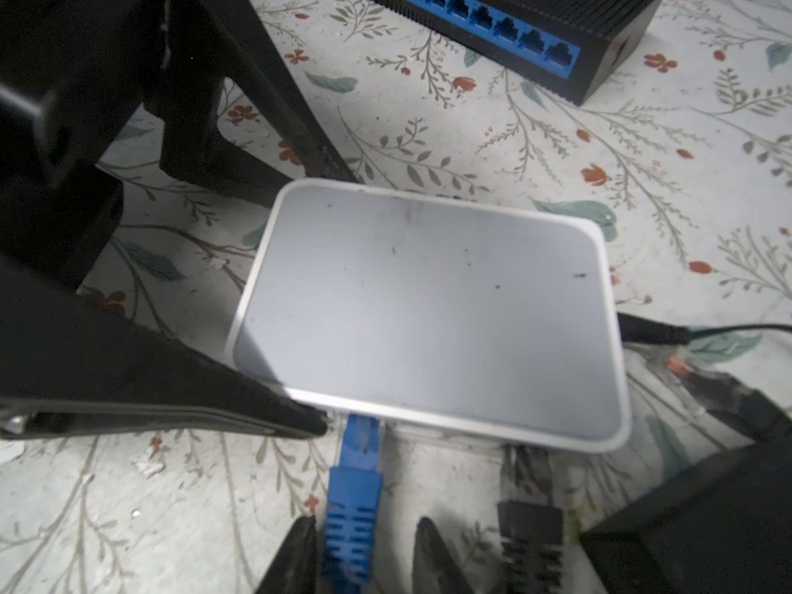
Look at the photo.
Input: Ranking the objects by how close they appear to the image's bottom edge, closest first, does the blue plug at (354, 490) rank above the white switch at (429, 311)?
Output: yes
Input: Answer false or true: the black plug at (528, 519) is to the left of the black power adapter at (752, 565).
Output: true
Input: From the camera's point of view, which way should the gripper move to get away from the black power adapter at (752, 565), left or right?
Output: left
Input: Suppose a pointer is wrongly resting on the blue plug at (354, 490) instead of the black plug at (528, 519). To fix it, should it slide left or right in the picture?
Output: right
